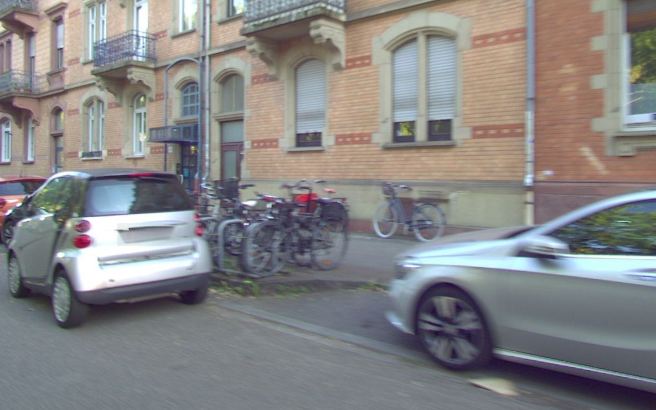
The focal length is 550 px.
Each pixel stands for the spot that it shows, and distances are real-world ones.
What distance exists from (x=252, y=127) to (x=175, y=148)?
3781mm

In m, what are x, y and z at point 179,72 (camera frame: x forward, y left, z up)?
(16.65, 4.54, 3.92)

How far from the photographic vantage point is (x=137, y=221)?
563cm

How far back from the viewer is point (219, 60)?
15277 millimetres

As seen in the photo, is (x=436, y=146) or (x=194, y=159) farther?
(x=194, y=159)

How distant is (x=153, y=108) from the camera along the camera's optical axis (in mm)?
17727

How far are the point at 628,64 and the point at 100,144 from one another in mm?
18150

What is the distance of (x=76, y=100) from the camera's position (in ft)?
70.5

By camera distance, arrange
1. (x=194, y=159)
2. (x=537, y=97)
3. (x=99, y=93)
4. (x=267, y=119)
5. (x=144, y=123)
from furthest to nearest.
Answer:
(x=99, y=93) → (x=144, y=123) → (x=194, y=159) → (x=267, y=119) → (x=537, y=97)

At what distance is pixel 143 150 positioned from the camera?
713 inches

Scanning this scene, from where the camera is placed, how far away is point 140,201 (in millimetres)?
5758

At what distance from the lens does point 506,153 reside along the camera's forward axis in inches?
383

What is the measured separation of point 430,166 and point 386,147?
42.8 inches

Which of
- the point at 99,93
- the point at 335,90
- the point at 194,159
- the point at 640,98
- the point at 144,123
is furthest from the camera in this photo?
the point at 99,93

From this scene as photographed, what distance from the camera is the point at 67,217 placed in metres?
5.35

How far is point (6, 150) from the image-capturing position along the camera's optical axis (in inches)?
1102

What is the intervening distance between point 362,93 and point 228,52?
193 inches

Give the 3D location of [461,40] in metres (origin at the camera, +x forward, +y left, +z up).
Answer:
(10.25, -2.54, 3.04)

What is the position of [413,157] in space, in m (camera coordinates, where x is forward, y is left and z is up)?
(11.06, -1.73, 0.94)

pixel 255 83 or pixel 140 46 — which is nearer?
pixel 255 83

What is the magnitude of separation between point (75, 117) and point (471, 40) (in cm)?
1717

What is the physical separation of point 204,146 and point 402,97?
22.4ft
